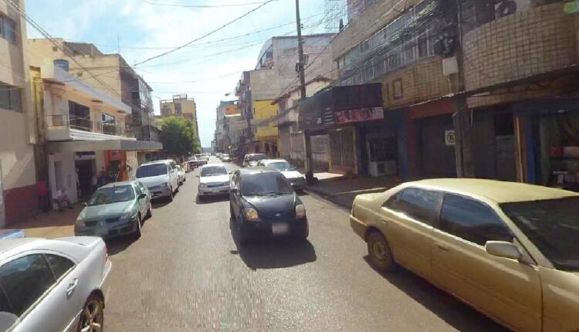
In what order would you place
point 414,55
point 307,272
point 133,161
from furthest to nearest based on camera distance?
point 133,161 > point 414,55 > point 307,272

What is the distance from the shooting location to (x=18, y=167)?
1317 centimetres

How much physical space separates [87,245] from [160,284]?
5.41 feet

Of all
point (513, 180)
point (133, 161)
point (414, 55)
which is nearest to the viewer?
point (513, 180)

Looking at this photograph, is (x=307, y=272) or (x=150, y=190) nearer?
(x=307, y=272)

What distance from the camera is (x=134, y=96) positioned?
37.1 m

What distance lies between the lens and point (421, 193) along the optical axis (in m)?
4.92

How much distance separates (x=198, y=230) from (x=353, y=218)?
14.7ft

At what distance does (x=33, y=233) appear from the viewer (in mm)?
11211

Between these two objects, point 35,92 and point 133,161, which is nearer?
point 35,92

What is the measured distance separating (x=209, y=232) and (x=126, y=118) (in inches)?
1121

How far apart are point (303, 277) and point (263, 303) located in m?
0.98

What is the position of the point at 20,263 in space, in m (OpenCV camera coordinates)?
(-2.22, 0.80, 2.98)

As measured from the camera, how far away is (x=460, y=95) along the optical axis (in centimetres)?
750

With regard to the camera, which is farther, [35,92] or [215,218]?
[35,92]

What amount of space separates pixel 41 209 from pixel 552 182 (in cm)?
1765

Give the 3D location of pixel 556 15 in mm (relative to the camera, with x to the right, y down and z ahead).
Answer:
(5662, -3195, 7660)

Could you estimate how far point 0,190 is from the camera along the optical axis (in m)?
12.2

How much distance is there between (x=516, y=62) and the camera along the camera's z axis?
8.31m

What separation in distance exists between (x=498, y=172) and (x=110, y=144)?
1602cm

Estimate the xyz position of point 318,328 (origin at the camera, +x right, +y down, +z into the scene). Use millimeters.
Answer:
(307, 1726, 3844)

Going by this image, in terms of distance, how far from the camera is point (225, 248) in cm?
727

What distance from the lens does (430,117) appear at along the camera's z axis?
14711 mm
